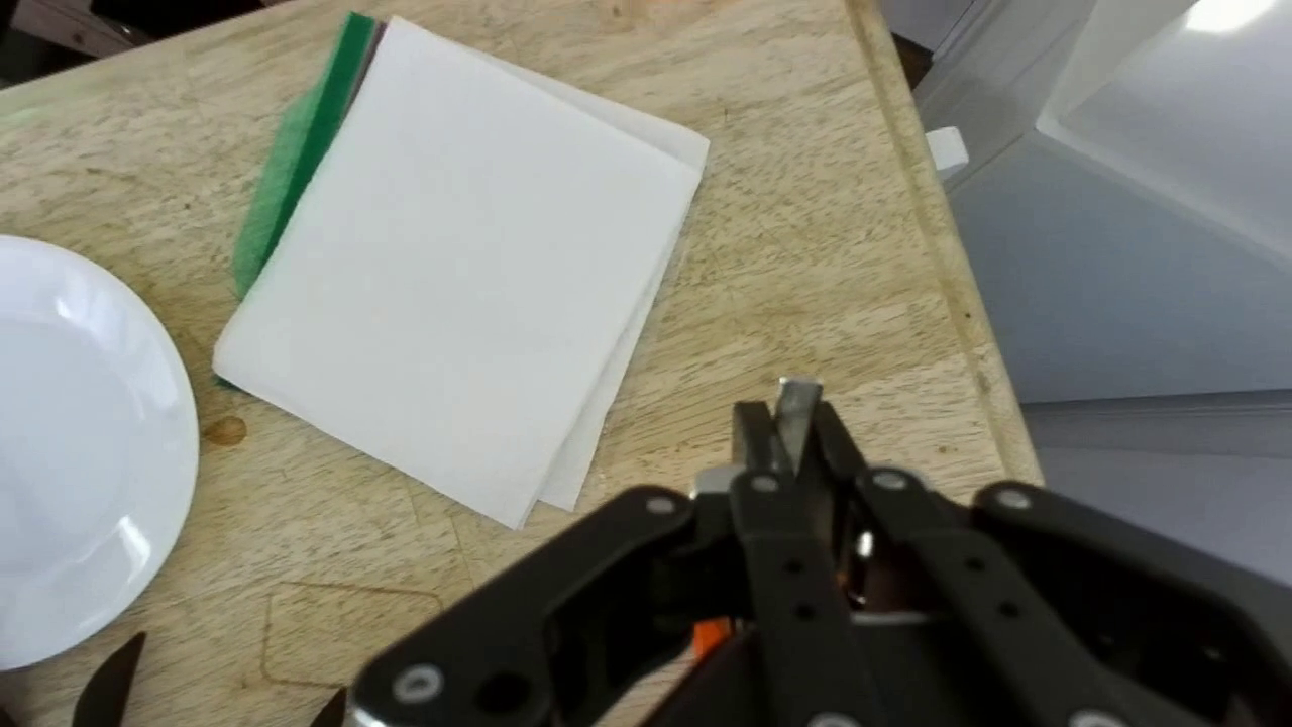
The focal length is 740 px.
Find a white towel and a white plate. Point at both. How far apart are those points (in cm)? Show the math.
White towel: pixel (456, 274), depth ≈ 30.3 cm
White plate: pixel (80, 433), depth ≈ 29.9 cm
Difference in the image plane ≈ 16.4 cm
Depth difference = 30.3 - 29.9 = 0.4 cm
Total distance = √(difference in the image plane² + depth difference²) = √(16.4² + 0.4²) = 16.4 cm
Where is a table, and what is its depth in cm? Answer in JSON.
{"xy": [839, 274], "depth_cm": 30.8}
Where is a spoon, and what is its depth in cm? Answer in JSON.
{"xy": [797, 409], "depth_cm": 16.0}
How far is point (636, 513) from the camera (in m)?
0.118
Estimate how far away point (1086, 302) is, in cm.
55.9
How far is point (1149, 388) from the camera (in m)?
0.663
